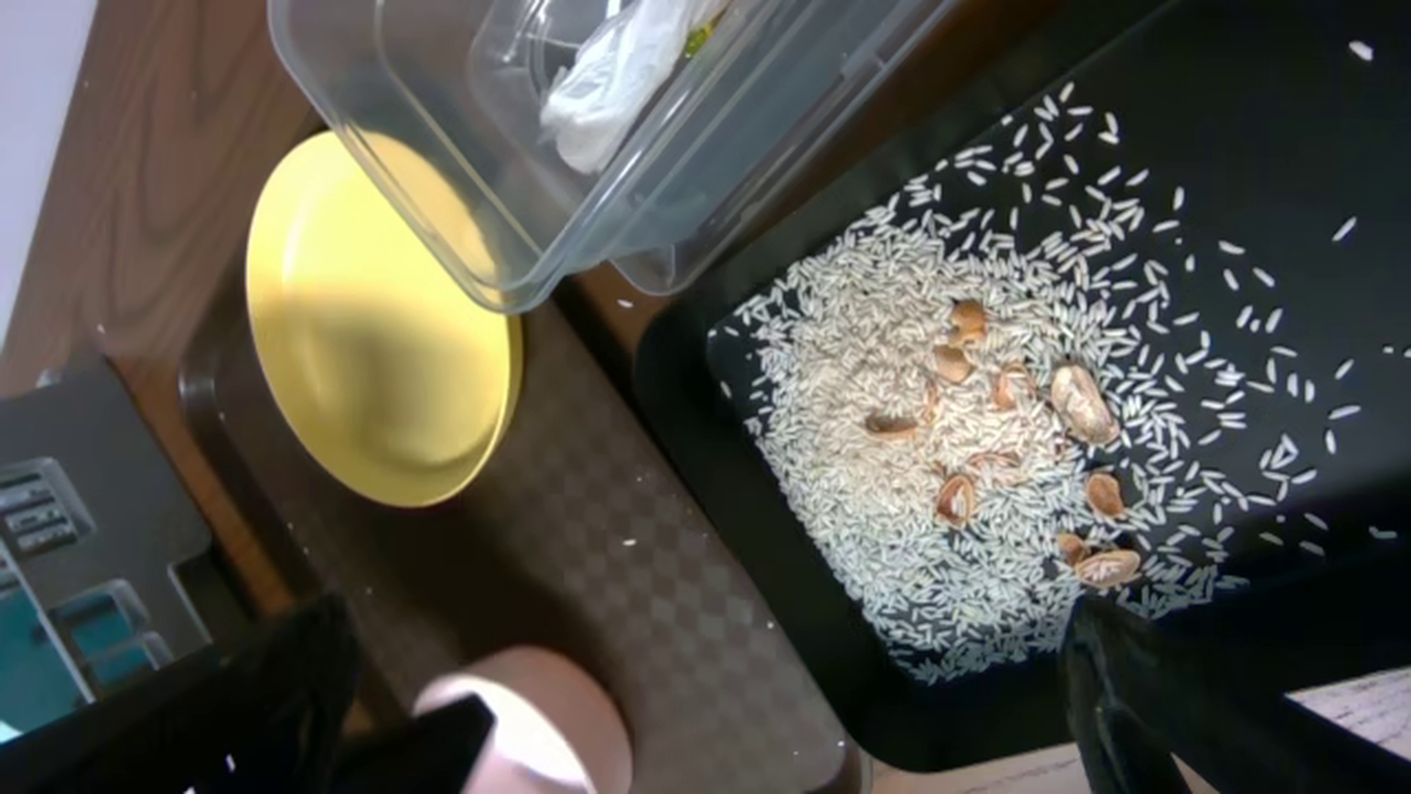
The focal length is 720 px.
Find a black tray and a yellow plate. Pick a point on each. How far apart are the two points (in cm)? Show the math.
Black tray: at (1207, 58), depth ≈ 19.6 cm
Yellow plate: at (389, 360), depth ≈ 37.3 cm
Difference across the image ≈ 31.1 cm
Depth difference = 37.3 - 19.6 = 17.7 cm
Straight-line distance = sqrt(difference across the image^2 + depth difference^2) = sqrt(31.1^2 + 17.7^2) = 35.8 cm
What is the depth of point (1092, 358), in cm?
22.6
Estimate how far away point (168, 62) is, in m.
0.407
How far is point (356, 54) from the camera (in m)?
0.228
